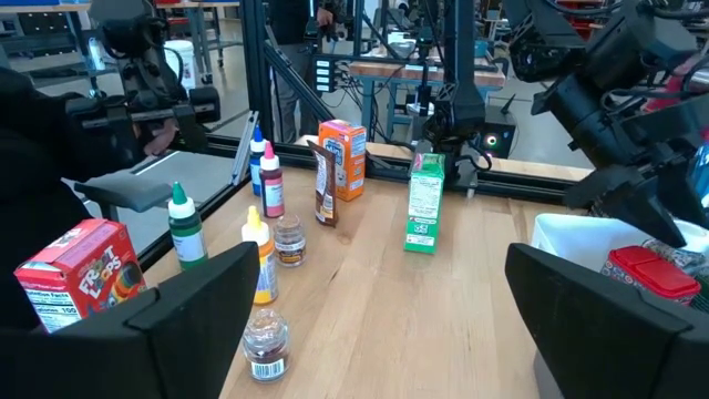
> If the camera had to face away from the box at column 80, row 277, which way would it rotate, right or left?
Right.
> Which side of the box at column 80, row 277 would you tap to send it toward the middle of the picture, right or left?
Left.
